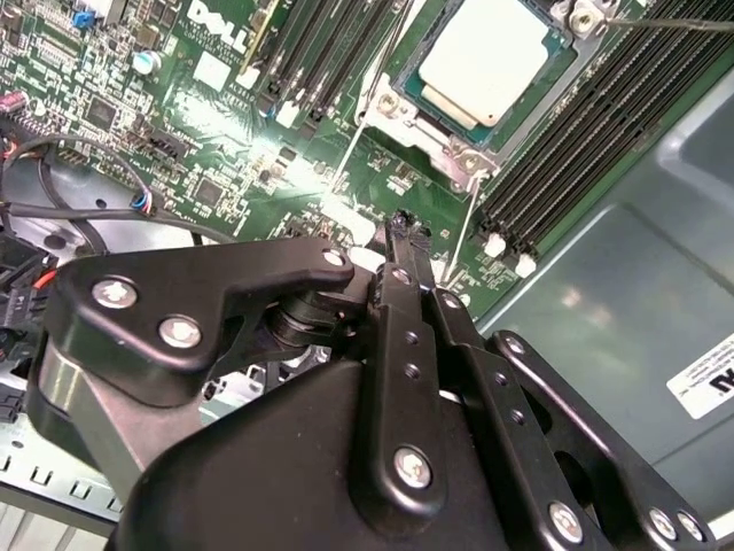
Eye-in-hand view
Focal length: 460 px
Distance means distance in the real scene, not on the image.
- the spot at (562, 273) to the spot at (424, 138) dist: 4 inches.
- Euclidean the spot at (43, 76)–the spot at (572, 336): 10 inches.
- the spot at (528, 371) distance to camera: 4 inches.
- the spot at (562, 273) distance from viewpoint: 9 inches.
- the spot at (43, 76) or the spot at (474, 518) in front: The spot at (474, 518).
